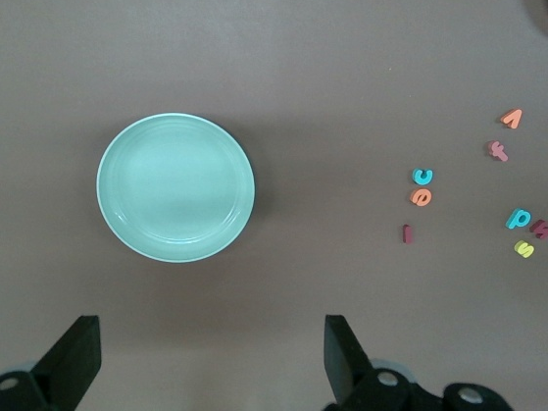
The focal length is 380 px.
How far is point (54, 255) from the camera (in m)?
0.522
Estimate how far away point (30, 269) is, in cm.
52.6
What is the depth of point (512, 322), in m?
0.597
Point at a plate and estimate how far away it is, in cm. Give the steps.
Location: (176, 178)
Opposite edges: (97, 188), (254, 188)
Size in pixels = 254 − 97 = 157 px
True size ≈ 19.7 cm
Depth = focal length × true size / size in pixels = 380 × 19.7 / 157 = 47.7 cm
